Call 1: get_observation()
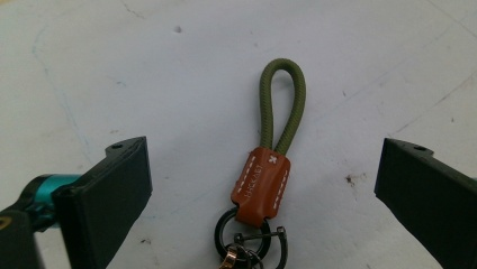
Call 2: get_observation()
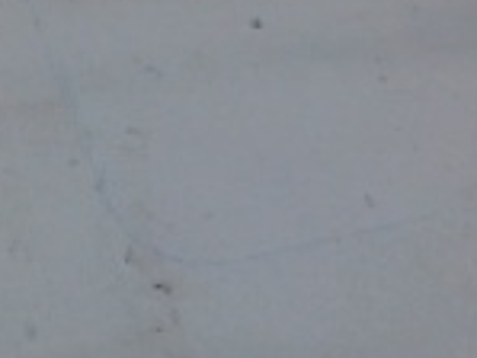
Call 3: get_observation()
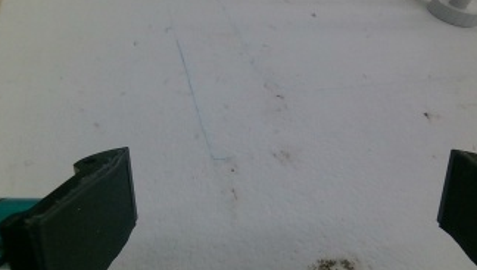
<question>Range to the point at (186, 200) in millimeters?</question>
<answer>169 millimetres.</answer>
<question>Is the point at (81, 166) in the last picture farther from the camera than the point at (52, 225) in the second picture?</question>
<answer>No.</answer>
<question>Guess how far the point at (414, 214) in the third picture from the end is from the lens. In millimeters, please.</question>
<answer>78 millimetres.</answer>
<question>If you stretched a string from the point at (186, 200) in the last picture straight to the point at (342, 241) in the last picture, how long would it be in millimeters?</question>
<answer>84 millimetres.</answer>
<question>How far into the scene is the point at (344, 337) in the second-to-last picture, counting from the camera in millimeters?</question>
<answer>212 millimetres.</answer>
